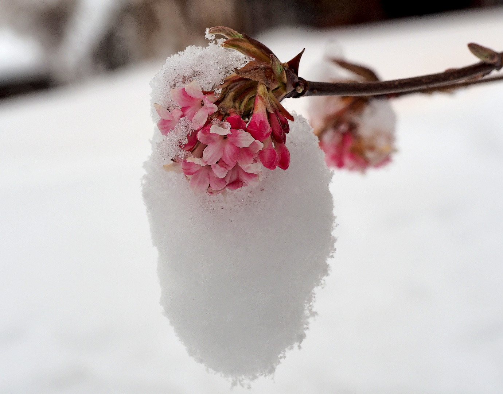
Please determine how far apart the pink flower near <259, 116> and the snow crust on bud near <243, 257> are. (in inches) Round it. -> 2
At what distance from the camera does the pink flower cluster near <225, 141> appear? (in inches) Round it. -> 7
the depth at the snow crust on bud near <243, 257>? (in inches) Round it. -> 8
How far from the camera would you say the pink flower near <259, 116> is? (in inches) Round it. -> 7
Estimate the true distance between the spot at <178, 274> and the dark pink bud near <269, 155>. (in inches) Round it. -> 2
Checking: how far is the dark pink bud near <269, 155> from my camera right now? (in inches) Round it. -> 7
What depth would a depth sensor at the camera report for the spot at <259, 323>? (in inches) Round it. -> 8
